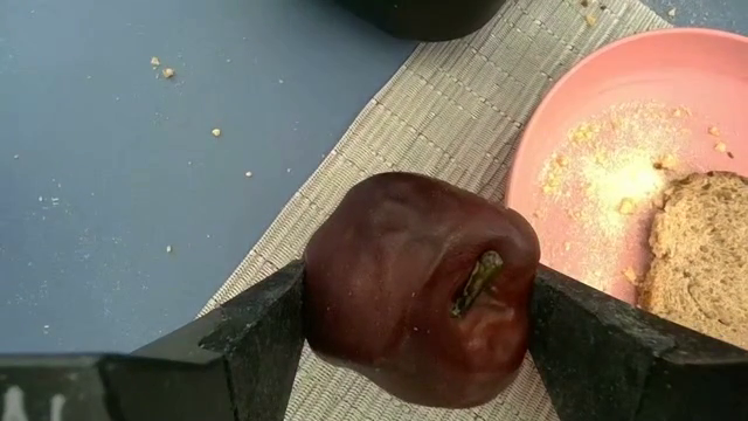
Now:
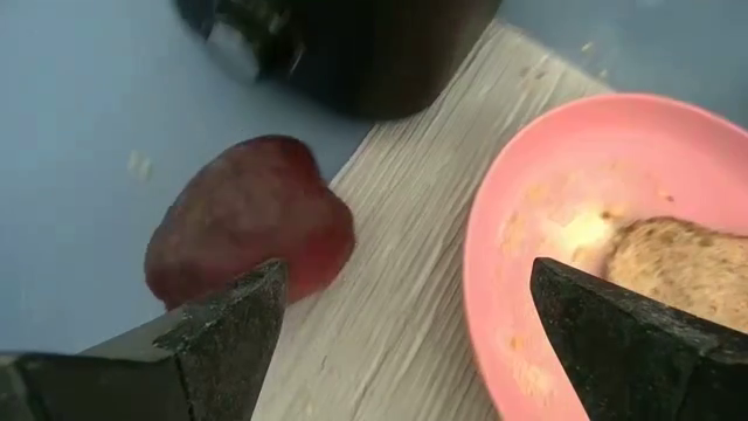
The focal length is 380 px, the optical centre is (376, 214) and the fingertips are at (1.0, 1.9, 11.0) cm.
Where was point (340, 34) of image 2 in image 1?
out of view
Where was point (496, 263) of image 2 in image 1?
[536, 205]
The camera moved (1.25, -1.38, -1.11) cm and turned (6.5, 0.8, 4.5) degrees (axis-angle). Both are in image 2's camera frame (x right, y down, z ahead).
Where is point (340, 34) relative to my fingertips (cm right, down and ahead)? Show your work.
Same point in image 1: out of view, so can't triangulate
Estimated depth ~ 13.3 cm
Right of the camera = (x - centre x) * depth / focal length = (340 - 376) * 13.3 / 380 = -1.3 cm
Down from the camera = (y - centre y) * depth / focal length = (34 - 214) * 13.3 / 380 = -6.3 cm
From the fingertips = (right, down, depth) - fingertips = (-1.3, -6.3, 13.3) - (1.0, 1.9, 11.0) = (-2.3, -8.2, 2.3) cm
Would the fingertips close on that exact spot? no
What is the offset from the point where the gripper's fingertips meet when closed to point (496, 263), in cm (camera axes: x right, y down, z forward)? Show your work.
Same point in image 1: (536, 205)
Lens distortion: small
Corrected for the turn = (536, 205) rotated by (-6.5, -0.8, -4.5) degrees = (531, 236)
Disparity in x = 531 - 496 = 35 px
Pixels from centre = 531 - 376 = 155 px
Depth = (focal length * move right - pixels from centre * move ahead) / disparity = (380 * 1.25 - 155 * (-1.11)) / 35 = (475 - (-172.05)) / 35 = 647.05 / 35 = 18.5 cm
Right of the camera = (x - centre x) * depth / focal length = (496 - 376) * 18.5 / 380 = 5.8 cm
Down from the camera = (y - centre y) * depth / focal length = (263 - 214) * 18.5 / 380 = 2.4 cm
From the fingertips = (right, down, depth) - fingertips = (5.8, 2.4, 18.5) - (1.0, 1.9, 11.0) = (4.8, 0.5, 7.5) cm
Would the fingertips close on that exact spot? no
